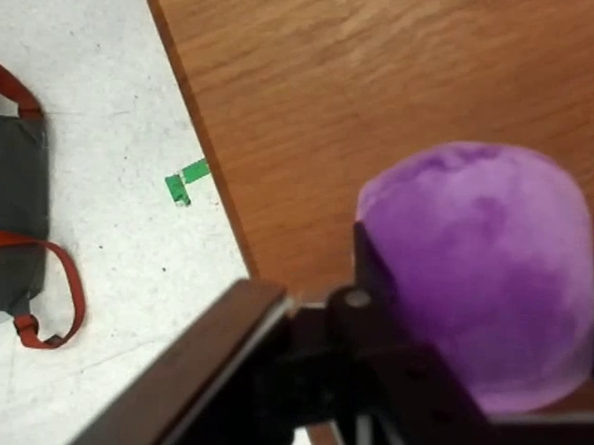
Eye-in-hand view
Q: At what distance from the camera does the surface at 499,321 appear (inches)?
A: Looks like 5.1 in.
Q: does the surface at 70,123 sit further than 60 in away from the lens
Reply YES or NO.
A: NO.
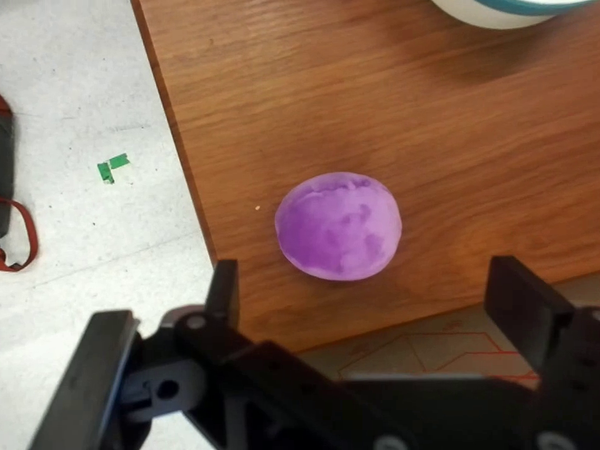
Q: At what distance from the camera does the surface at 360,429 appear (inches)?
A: Looks like 2.9 in.
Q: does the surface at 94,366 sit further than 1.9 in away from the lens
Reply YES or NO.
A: YES.
